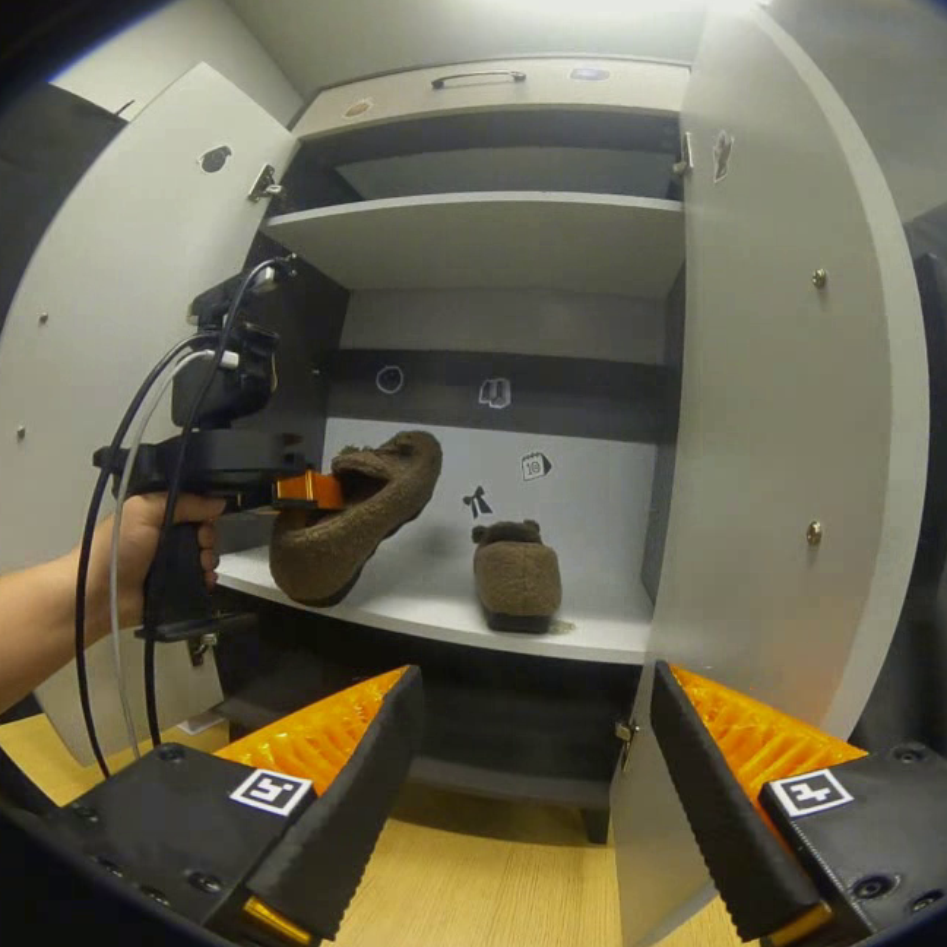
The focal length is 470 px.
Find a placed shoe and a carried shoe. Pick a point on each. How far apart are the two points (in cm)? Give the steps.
Placed shoe: pixel (516, 576), depth ≈ 38.3 cm
Carried shoe: pixel (350, 519), depth ≈ 35.4 cm
Difference in the image plane ≈ 14.5 cm
Depth difference = 38.3 - 35.4 = 2.9 cm
Total distance = √(difference in the image plane² + depth difference²) = √(14.5² + 2.9²) = 14.8 cm
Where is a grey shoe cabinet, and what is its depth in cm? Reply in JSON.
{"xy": [481, 243], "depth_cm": 48.3}
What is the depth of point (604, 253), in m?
0.486
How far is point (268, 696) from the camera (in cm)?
43.9
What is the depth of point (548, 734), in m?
0.469
